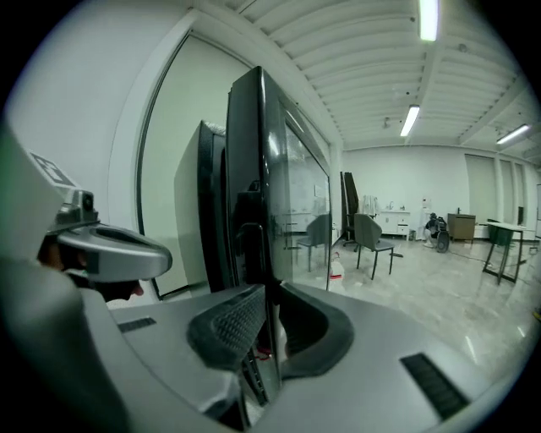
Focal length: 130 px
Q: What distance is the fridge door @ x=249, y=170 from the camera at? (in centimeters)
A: 9.8
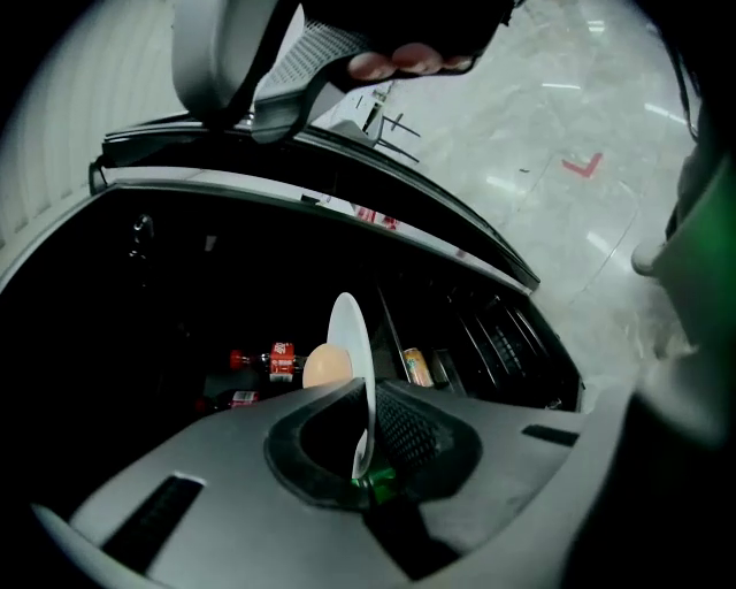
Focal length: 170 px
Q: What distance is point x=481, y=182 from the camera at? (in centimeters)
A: 81.0
